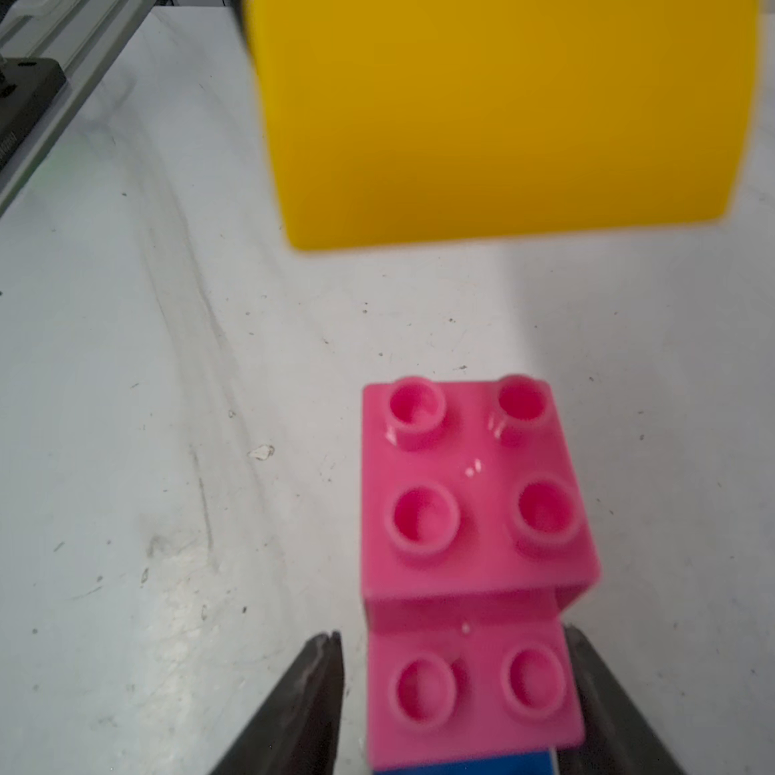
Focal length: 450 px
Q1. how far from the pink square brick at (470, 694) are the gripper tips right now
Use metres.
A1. 0.033

